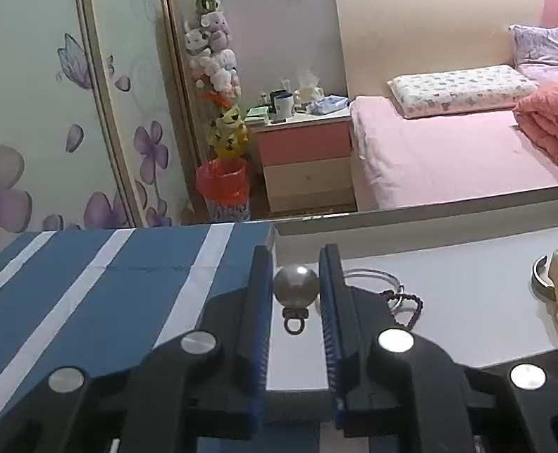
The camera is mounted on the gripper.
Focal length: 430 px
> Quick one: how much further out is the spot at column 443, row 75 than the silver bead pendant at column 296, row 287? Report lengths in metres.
Around 1.79 meters deeper.
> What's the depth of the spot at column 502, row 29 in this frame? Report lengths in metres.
It's 1.86 meters away.
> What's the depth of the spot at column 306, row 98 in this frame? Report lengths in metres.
Close to 2.06 meters.
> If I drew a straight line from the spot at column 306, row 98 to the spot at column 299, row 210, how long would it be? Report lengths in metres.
Close to 0.56 meters.
